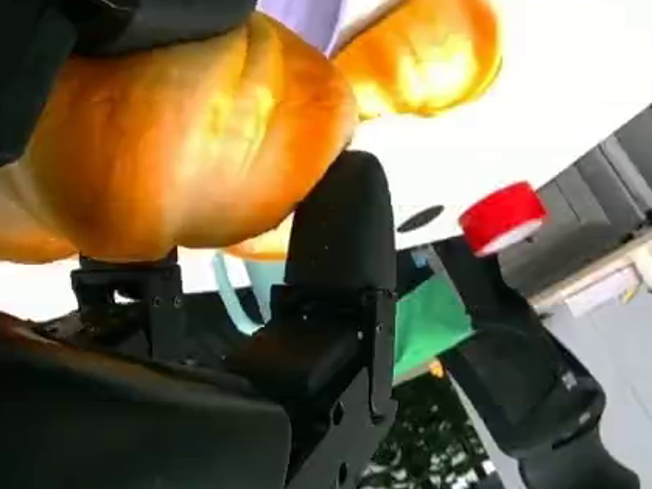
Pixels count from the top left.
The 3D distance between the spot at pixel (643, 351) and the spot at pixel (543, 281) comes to 0.40 m.
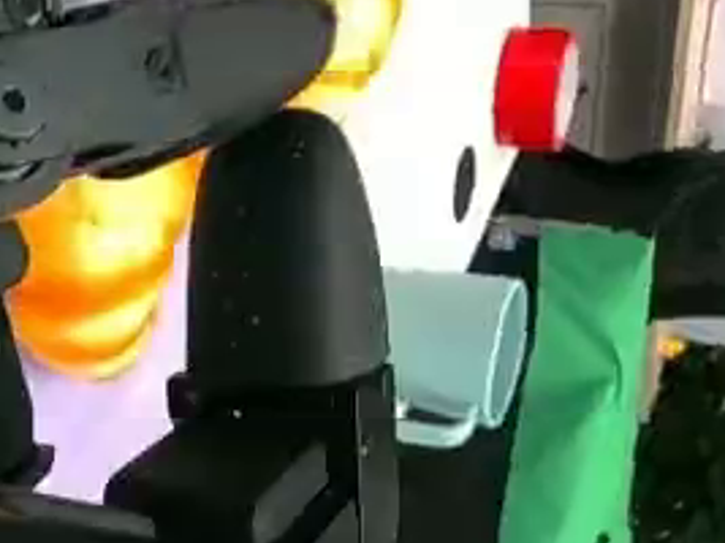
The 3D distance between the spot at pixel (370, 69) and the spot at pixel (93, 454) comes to 0.21 m.
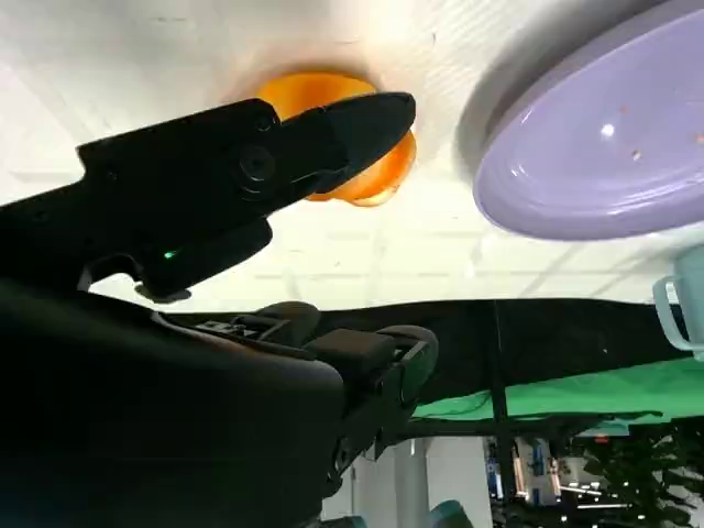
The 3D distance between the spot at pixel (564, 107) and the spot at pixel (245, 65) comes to 0.16 m.
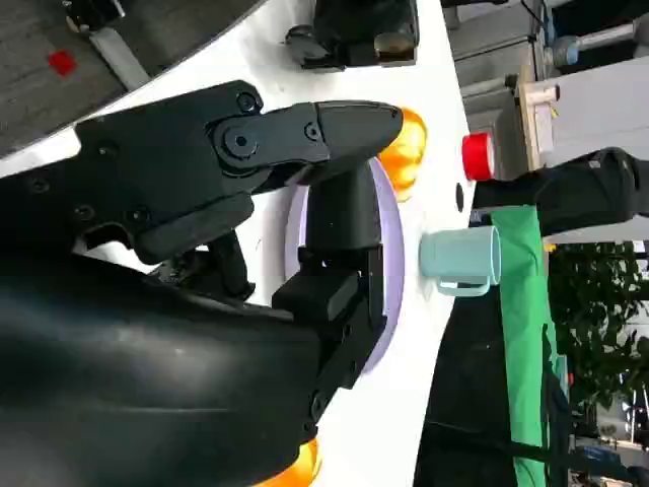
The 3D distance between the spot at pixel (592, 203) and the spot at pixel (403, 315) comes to 1.16 m.
